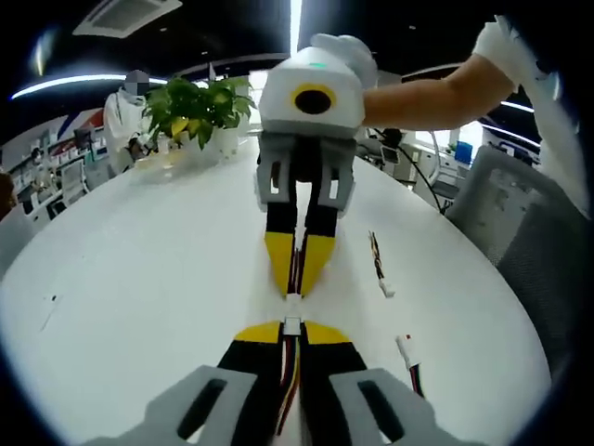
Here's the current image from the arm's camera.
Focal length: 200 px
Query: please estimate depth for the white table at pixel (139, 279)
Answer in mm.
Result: about 147 mm
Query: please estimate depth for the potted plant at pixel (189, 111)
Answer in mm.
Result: about 407 mm
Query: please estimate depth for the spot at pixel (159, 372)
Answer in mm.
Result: about 78 mm
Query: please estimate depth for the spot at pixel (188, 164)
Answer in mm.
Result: about 507 mm
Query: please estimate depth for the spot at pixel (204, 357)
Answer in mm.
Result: about 96 mm
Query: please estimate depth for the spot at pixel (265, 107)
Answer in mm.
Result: about 116 mm
